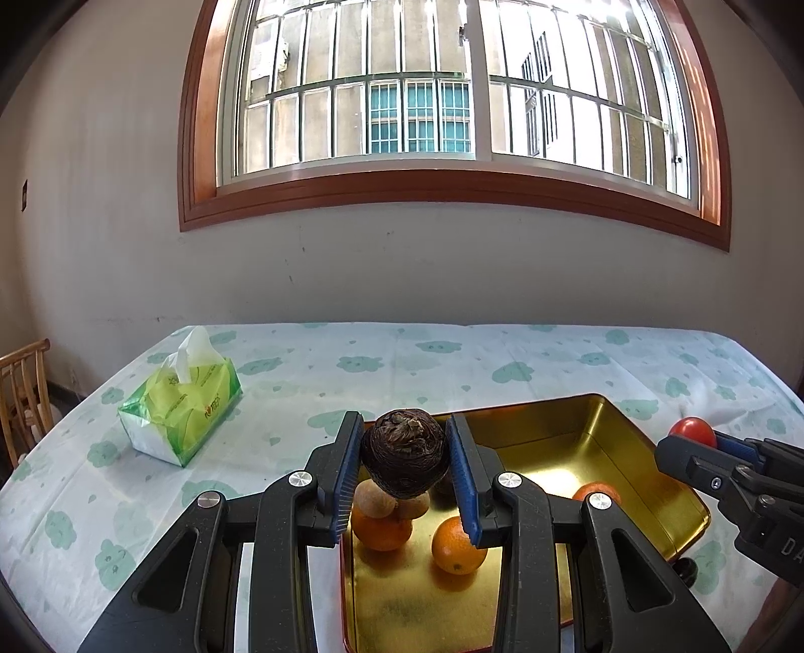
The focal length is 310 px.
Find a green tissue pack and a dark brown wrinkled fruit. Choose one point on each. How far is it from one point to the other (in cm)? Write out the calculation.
Green tissue pack: pixel (174, 411), depth ~ 23.1 cm
Dark brown wrinkled fruit: pixel (403, 452), depth ~ 10.4 cm
Difference in the image plane ~ 22.1 cm
Depth difference = 23.1 - 10.4 = 12.7 cm
Straight-line distance = sqrt(difference in the image plane**2 + depth difference**2) = sqrt(22.1**2 + 12.7**2) = 25.5 cm
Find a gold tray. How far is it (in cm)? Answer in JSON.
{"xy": [403, 604], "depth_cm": 13.7}
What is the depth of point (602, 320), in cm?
63.0
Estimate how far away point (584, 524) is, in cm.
6.0
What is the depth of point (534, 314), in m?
0.643
